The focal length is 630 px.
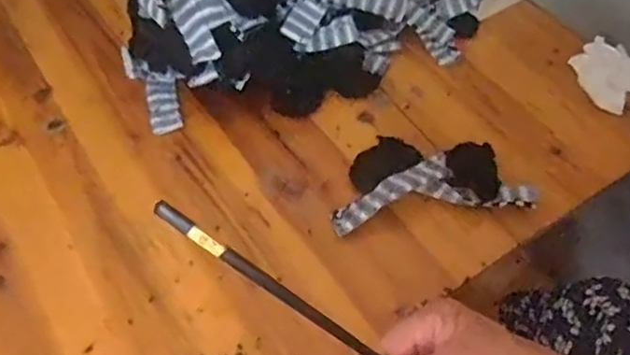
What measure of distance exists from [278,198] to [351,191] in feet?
0.24

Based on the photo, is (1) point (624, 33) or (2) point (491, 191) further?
(1) point (624, 33)

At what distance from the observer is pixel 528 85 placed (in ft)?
2.35

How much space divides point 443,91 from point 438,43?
0.06 metres

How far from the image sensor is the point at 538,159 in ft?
2.14

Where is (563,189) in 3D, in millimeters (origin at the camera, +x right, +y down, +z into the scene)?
(252, 12, 627)

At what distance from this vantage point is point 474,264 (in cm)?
59.0

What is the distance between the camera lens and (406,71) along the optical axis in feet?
2.42

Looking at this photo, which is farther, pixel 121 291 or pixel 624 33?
pixel 624 33

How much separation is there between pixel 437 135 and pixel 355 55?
0.451ft

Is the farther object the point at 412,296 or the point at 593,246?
the point at 593,246

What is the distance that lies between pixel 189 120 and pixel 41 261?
0.21 metres

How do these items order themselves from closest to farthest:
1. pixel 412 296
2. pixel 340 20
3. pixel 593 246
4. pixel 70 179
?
pixel 412 296
pixel 70 179
pixel 340 20
pixel 593 246

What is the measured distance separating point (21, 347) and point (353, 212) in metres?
0.32

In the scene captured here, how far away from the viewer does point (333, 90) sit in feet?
2.33

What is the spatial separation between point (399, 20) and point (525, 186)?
25.4 centimetres

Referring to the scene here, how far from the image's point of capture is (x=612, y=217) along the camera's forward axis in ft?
2.74

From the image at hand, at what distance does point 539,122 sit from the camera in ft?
2.24

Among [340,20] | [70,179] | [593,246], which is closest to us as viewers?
[70,179]

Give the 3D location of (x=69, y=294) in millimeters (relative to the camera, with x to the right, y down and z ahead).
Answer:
(-227, 108, 586)

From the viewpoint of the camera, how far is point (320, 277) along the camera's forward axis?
1.950ft

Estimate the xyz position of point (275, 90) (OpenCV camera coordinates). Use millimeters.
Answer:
(-44, -99, 710)

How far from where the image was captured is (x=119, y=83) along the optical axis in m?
0.73
